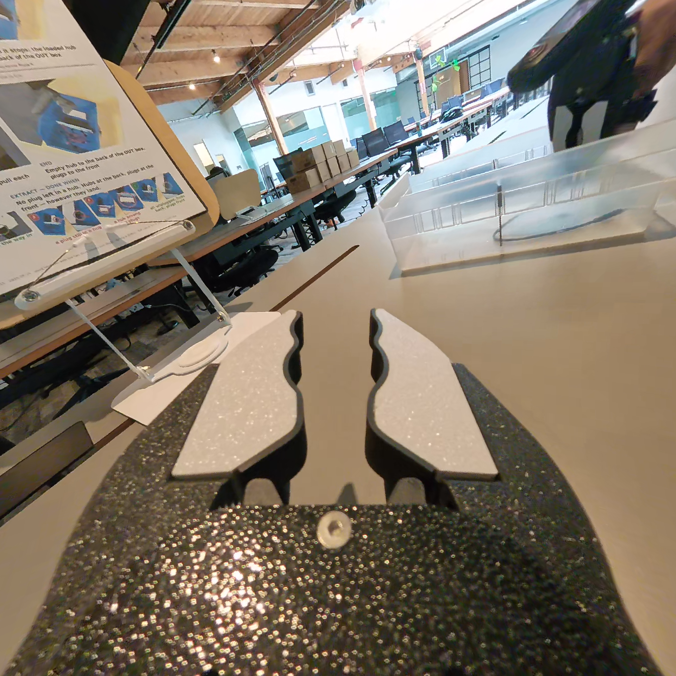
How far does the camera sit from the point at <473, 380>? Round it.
About 0.09 m.
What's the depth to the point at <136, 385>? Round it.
About 0.40 m.
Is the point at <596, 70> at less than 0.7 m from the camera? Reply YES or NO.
YES.
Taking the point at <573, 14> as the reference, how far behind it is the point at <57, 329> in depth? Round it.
About 1.08 m.
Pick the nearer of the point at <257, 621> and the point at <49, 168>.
The point at <257, 621>.
